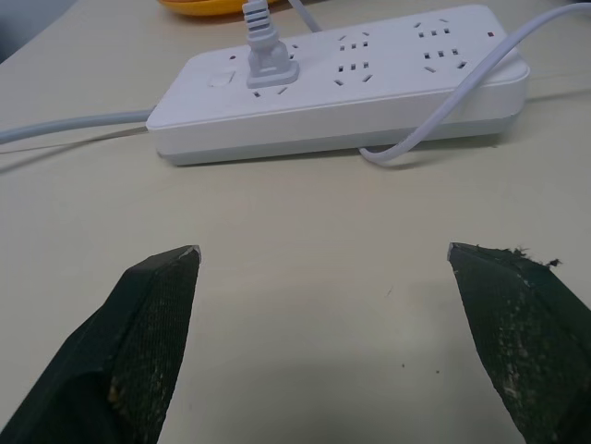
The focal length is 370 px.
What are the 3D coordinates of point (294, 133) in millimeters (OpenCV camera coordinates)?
(-1, -47, 192)

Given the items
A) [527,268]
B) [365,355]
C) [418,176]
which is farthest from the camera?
[418,176]

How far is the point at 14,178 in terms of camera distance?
246 millimetres

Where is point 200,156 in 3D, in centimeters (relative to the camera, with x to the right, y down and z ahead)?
(-5.5, -3.9, 21.2)

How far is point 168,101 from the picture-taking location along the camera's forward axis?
0.710ft

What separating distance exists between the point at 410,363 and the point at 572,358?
0.199 feet

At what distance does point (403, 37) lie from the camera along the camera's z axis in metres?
0.207

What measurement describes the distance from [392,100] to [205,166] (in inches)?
4.45

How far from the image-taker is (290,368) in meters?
0.115

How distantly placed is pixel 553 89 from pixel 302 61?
5.79 inches

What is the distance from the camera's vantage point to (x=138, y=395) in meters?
0.063

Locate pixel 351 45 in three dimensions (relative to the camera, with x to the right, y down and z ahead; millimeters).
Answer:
(33, -104, 213)

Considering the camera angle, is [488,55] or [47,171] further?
[47,171]

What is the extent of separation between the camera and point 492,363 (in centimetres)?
7.9

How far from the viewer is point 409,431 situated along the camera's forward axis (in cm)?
10.0

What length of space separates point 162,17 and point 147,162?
30.0 centimetres

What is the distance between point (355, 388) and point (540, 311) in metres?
0.064

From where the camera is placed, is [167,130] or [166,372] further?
[167,130]

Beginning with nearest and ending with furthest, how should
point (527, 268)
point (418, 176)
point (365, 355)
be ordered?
point (527, 268)
point (365, 355)
point (418, 176)

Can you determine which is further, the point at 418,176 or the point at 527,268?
the point at 418,176

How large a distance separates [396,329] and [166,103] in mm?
181

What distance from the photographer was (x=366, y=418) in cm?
10.5

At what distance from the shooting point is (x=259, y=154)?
20.7cm
